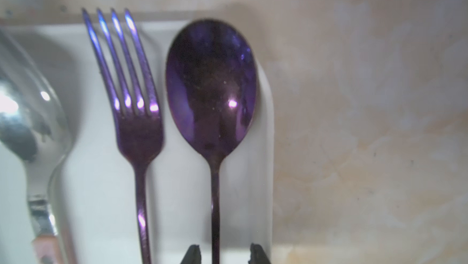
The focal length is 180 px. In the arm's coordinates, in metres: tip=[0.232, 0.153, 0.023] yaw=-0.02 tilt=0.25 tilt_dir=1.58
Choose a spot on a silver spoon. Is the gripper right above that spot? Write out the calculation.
Silver spoon: pixel (16, 114)
Going straight down, the gripper lands at: (237, 233)
Gap right in the picture ≈ -0.093 m
Gap up in the picture ≈ 0.063 m
Picture right, in the arm's axes = (cos(yaw), sin(yaw)) = (cos(-0.02), sin(-0.02)) = (1.000, -0.020)
Picture up, in the arm's axes = (-sin(yaw), cos(yaw)) = (0.020, 1.000)
Move = gap right × picture right + gap up × picture up = -0.093 × (1.000, -0.020) + 0.063 × (0.020, 1.000) = (-0.092, 0.065) m
Target = tip + move = (0.232, 0.153) + (-0.092, 0.065) = (0.140, 0.218) m
Distance to move = √((-0.092)² + 0.065²) = 0.113 m
Lined up (within 0.02 m)? 0.113 ≥ 0.02, so no
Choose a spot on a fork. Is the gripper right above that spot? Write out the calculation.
Fork: pixel (138, 130)
Going straight down, the gripper lands at: (237, 233)
Gap right in the picture ≈ -0.047 m
Gap up in the picture ≈ 0.055 m
Picture right, in the arm's axes = (cos(yaw), sin(yaw)) = (cos(-0.02), sin(-0.02)) = (1.000, -0.020)
Picture up, in the arm's axes = (-sin(yaw), cos(yaw)) = (0.020, 1.000)
Move = gap right × picture right + gap up × picture up = -0.047 × (1.000, -0.020) + 0.055 × (0.020, 1.000) = (-0.046, 0.056) m
Target = tip + move = (0.232, 0.153) + (-0.046, 0.056) = (0.186, 0.209) m
Distance to move = √((-0.046)² + 0.056²) = 0.072 m
Lined up (within 0.02 m)? 0.072 ≥ 0.02, so no
